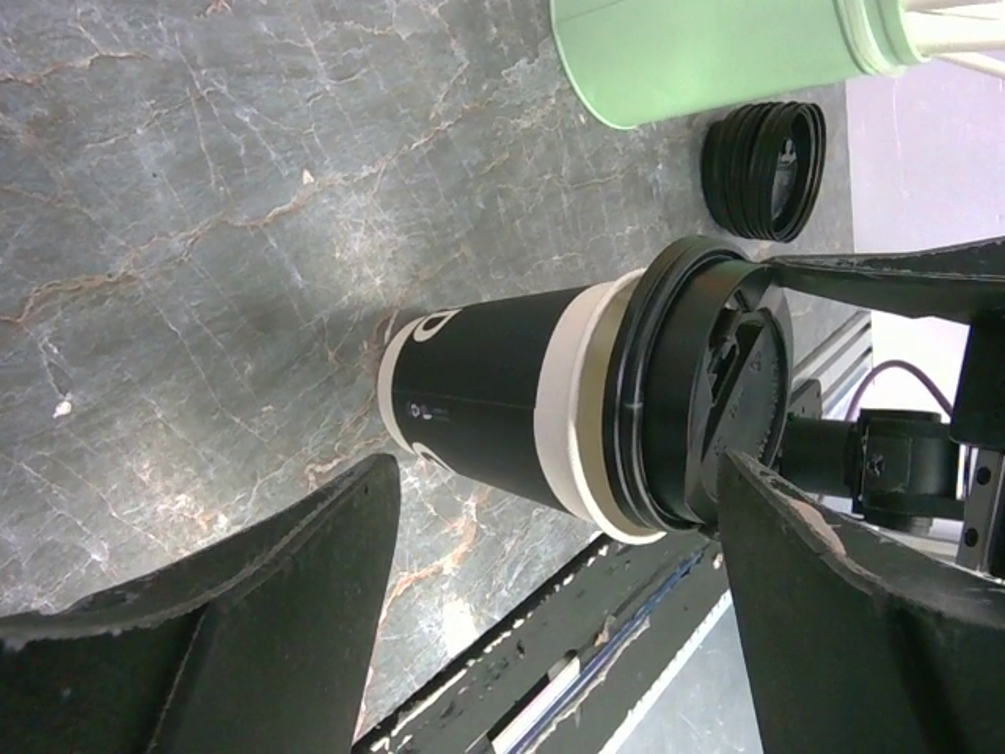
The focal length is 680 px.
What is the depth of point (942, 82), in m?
0.669
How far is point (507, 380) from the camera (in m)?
0.205
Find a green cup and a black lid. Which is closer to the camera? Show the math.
Green cup: at (666, 58), depth ~ 31.6 cm
Black lid: at (698, 368), depth ~ 17.0 cm
Compare the depths: 17.0 < 31.6
Closer to the camera: black lid
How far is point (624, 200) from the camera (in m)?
0.391
